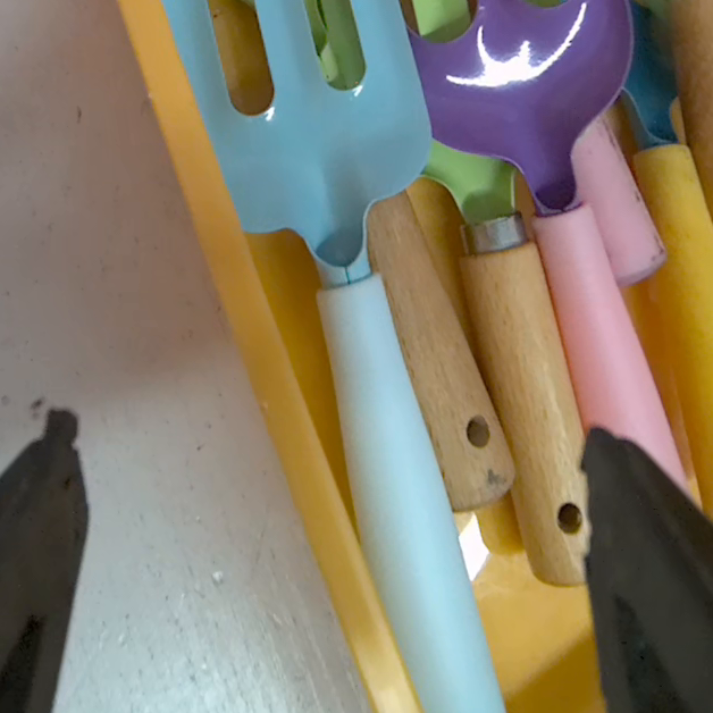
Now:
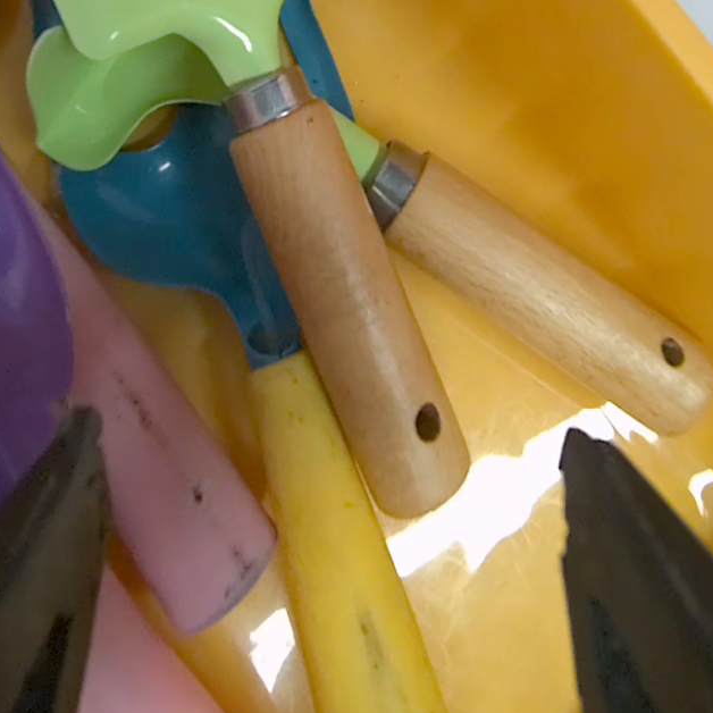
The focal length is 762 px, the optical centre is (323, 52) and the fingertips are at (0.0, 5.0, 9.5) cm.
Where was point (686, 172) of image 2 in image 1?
out of view
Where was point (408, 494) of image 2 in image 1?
out of view
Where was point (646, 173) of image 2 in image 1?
out of view
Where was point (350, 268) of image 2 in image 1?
out of view
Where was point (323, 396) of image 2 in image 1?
[697, 173]
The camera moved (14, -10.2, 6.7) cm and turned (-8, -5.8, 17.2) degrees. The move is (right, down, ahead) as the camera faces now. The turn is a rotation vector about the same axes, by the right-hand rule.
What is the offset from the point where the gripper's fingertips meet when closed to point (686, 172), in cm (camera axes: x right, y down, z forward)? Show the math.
Same point in image 1: out of view, so can't triangulate
Depth by eye ≈ 14.9 cm
Right of the camera = (x - centre x) · depth / focal length = (686 - 323) · 14.9 / 762 = 7.1 cm
Down from the camera = (y - centre y) · depth / focal length = (172 - 52) · 14.9 / 762 = 2.3 cm
From the fingertips = (right, down, depth) - fingertips = (7.1, 2.3, 14.9) - (0.0, 5.0, 9.5) = (7.1, -2.7, 5.4) cm
Would closing now pinch that exact spot? no
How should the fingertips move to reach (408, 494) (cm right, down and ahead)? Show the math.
Same point in image 1: out of view, so can't triangulate
Depth by eye ≈ 14.9 cm
Right of the camera ≈ 1.7 cm
Down from the camera ≈ 8.1 cm
From the fingertips = (right, down, depth) - fingertips = (1.7, 8.1, 14.9) - (0.0, 5.0, 9.5) = (1.7, 3.1, 5.4) cm
Would closing now pinch that exact spot? no
